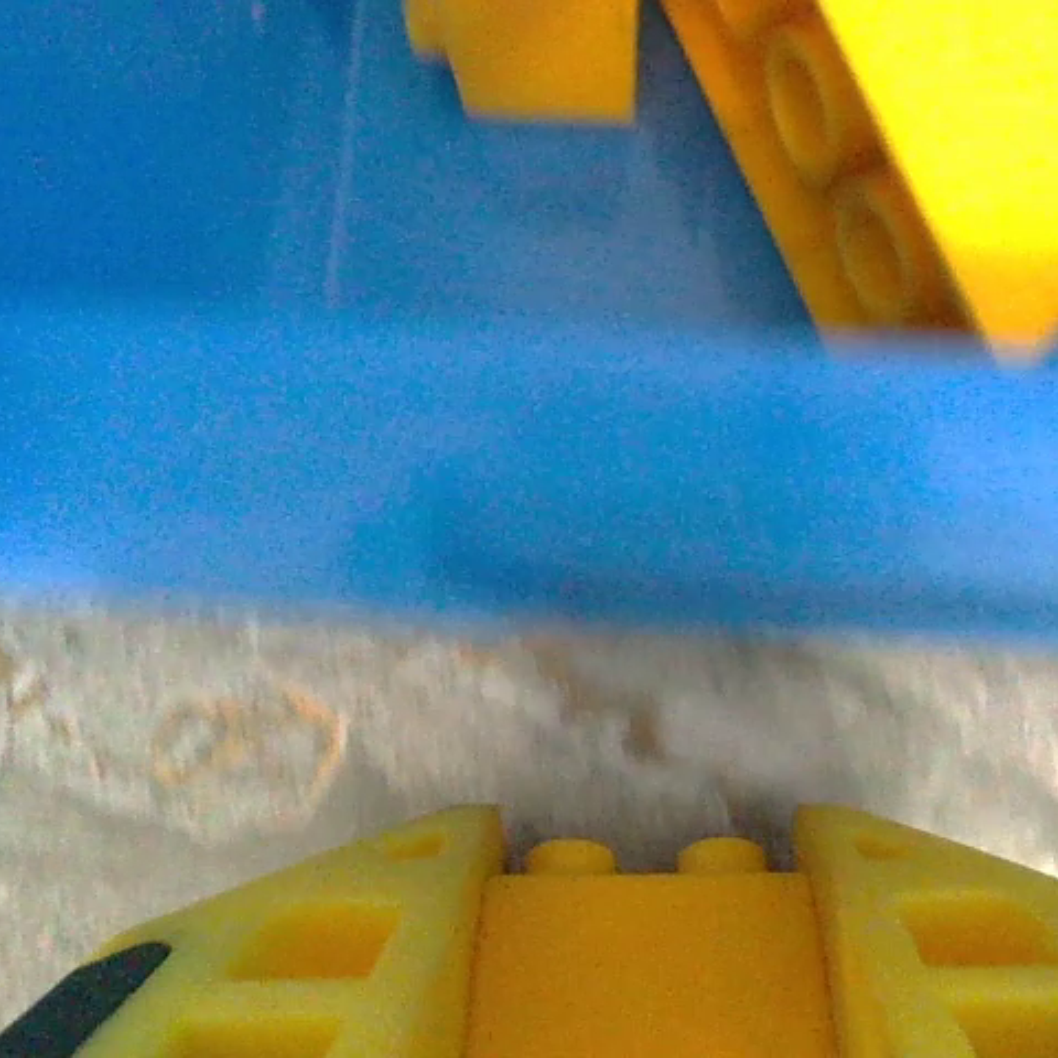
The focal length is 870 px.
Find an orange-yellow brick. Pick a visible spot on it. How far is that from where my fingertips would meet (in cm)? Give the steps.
Where the fingertips would meet: at (644, 855), depth ≈ 9.3 cm
Orange-yellow brick: at (646, 951), depth ≈ 7.2 cm
Ahead = object depth - fingertip depth = 7.2 - 9.3 = -2.1 cm
Right of the fingertips ≈ 0.0 cm
Down from the fingertips ≈ 0.0 cm
Distance = √(ahead² + right² + down²) = √((-2.1)² + 0.0² + 0.0²) = 2.1 cm
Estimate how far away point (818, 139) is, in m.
0.077
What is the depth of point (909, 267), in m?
0.071
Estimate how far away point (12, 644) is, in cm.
9.7
